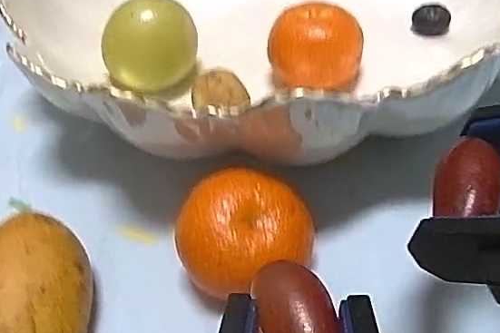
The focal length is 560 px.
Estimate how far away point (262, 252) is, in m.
0.175
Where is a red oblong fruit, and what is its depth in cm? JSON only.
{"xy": [296, 308], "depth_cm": 11.5}
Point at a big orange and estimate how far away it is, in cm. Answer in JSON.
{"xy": [240, 219], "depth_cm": 17.8}
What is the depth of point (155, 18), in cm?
24.7
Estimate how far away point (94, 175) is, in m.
0.246
